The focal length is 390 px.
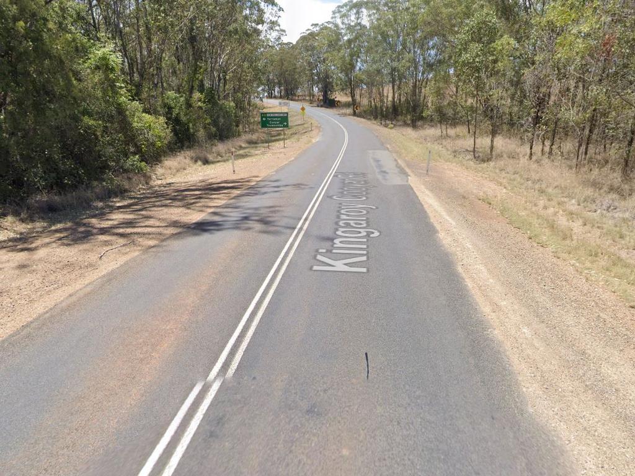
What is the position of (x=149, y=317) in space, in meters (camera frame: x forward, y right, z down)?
(5.97, -2.56, 1.21)

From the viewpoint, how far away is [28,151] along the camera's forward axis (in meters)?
13.6

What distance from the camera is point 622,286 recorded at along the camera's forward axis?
7152 mm

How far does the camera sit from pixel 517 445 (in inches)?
145

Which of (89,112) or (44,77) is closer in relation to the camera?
(44,77)

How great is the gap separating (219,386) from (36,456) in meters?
1.73

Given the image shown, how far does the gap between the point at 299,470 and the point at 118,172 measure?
18026mm

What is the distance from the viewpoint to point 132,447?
3693 mm

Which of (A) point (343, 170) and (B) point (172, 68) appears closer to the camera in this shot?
(A) point (343, 170)

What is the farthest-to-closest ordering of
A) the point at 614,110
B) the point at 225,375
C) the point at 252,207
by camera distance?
1. the point at 614,110
2. the point at 252,207
3. the point at 225,375

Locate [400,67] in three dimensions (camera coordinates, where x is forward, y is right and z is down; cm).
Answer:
(4734, 1007, -2056)

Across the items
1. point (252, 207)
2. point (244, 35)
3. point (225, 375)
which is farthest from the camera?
point (244, 35)

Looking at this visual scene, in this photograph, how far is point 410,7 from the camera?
43844 millimetres

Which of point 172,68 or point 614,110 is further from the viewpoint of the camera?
point 172,68

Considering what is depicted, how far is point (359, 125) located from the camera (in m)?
53.0

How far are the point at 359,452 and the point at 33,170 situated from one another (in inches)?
607

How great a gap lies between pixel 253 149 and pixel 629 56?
26920 millimetres

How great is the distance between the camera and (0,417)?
4043 millimetres

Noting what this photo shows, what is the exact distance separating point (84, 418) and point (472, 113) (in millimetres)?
34037

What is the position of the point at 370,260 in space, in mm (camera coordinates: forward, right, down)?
(8203, 1110, 474)

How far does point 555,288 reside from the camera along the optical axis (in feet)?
23.3

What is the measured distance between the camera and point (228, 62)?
43.8m

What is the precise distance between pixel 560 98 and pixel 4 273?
24778 mm
